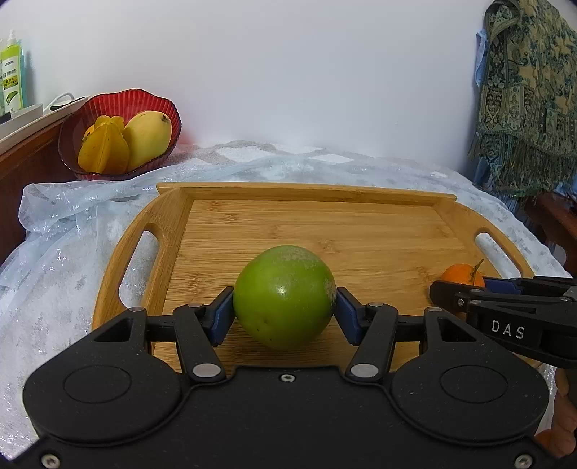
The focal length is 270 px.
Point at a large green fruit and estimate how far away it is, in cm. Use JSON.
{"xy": [285, 292], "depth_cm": 11.9}
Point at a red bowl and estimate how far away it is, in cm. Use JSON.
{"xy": [127, 103], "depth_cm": 40.1}
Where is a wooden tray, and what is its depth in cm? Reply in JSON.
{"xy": [385, 243], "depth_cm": 25.2}
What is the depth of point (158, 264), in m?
0.190
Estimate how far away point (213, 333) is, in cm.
9.9
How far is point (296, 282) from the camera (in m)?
0.121
